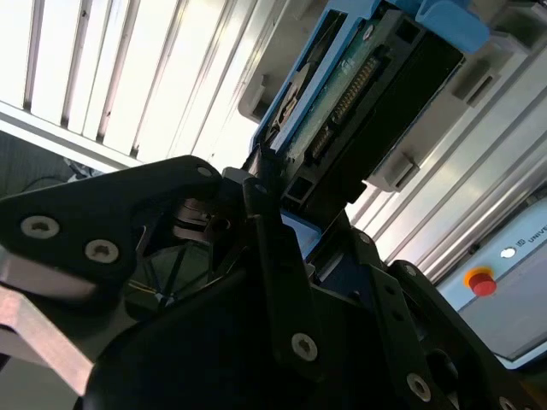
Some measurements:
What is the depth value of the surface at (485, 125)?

0.366 m

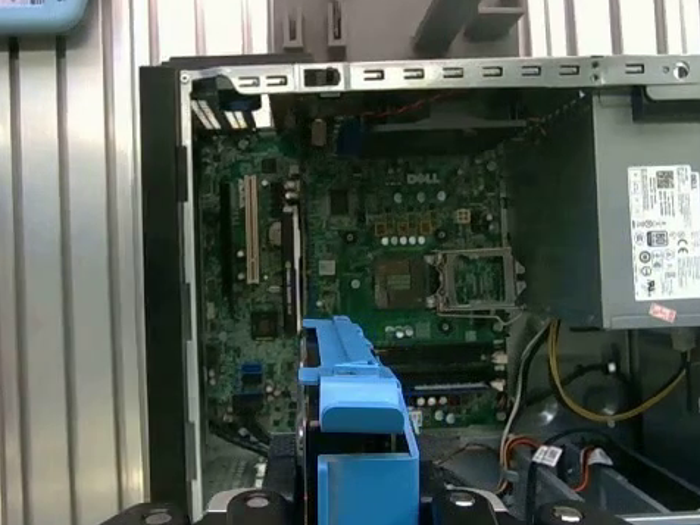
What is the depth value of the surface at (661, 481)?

0.418 m

